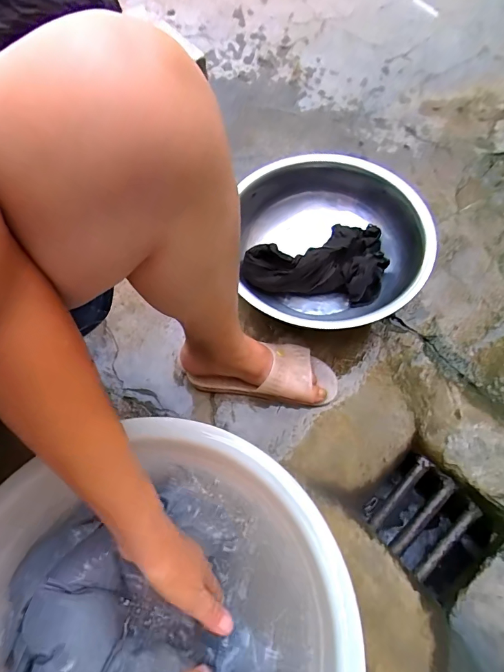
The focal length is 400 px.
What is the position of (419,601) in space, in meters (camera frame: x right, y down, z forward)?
(0.227, 0.362, 0.545)

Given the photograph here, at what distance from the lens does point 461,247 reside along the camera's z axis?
79.0 centimetres

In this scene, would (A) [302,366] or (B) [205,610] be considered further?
(A) [302,366]

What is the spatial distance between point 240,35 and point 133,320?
818mm

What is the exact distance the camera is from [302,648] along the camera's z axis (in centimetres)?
38.5

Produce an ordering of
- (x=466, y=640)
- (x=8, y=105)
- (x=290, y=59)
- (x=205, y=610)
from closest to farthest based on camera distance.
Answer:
(x=8, y=105)
(x=205, y=610)
(x=466, y=640)
(x=290, y=59)

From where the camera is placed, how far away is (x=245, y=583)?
0.42 meters

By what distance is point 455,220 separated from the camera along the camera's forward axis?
2.662ft

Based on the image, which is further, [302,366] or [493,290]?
[493,290]

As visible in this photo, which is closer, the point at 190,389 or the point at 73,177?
the point at 73,177

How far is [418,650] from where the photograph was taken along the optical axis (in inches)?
19.69

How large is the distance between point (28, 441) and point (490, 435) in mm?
665

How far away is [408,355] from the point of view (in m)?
0.71

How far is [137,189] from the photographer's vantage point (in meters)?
0.23

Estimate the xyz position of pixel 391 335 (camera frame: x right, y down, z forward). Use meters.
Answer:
(0.250, -0.001, 0.718)

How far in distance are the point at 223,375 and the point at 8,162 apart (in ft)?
1.44

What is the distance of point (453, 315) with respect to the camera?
0.73 meters

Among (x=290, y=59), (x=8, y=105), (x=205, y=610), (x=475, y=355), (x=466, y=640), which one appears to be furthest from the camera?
(x=290, y=59)

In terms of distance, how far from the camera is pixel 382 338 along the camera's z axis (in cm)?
71.6

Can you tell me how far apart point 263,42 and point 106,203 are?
1044 mm

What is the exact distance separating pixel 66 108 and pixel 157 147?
0.05 m

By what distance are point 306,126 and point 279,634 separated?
0.94 meters

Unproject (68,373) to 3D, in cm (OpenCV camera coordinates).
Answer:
(-13.3, 2.7, 29.1)
